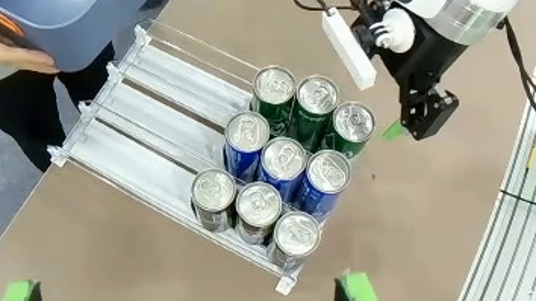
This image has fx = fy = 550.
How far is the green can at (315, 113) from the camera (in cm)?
64.6
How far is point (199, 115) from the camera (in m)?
0.784
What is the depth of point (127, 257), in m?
0.710
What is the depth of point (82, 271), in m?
0.705
